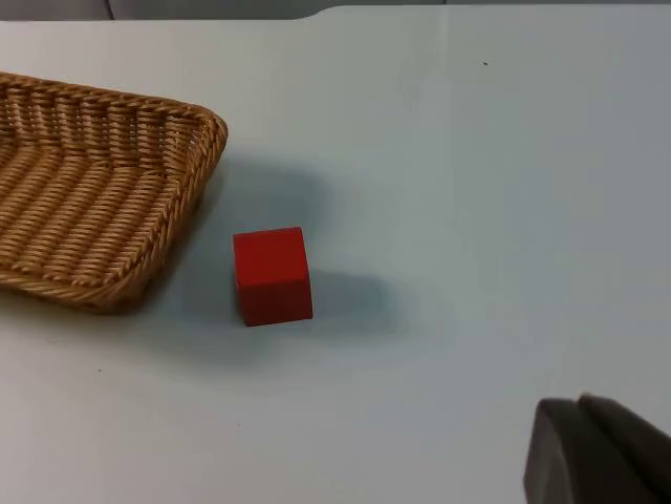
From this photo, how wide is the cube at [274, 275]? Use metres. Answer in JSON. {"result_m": 0.050}
